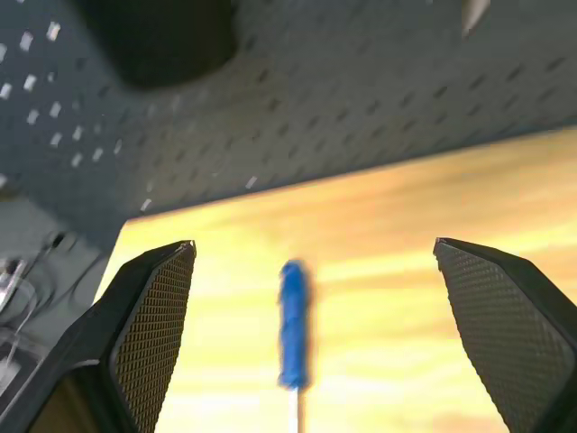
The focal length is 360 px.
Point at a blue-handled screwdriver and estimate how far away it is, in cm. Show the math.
Location: (292, 323)
Endpoints: (283, 346), (307, 347)
Size in the image = √((307 - 283)² + (347 - 346)²) = 24 px
Physical size ≈ 1.7 cm
Depth = focal length × physical size / size in the image = 360 × 1.7 / 24 = 25.5 cm
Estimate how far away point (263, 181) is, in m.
0.355
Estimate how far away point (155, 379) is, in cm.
7.2
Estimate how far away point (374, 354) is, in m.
0.231
